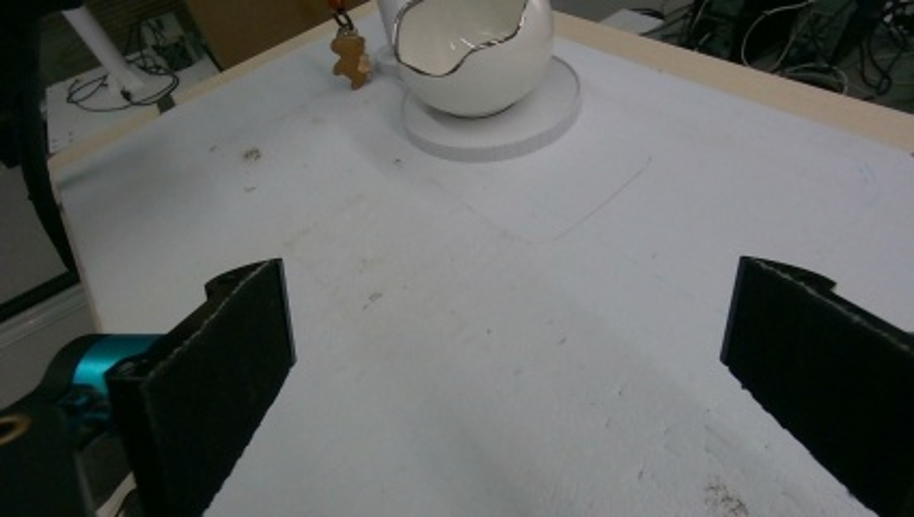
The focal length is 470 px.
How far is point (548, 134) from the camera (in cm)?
39.0
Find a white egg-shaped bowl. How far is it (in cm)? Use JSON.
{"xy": [458, 78], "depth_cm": 35.5}
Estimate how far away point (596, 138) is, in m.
0.390
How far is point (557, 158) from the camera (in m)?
0.382
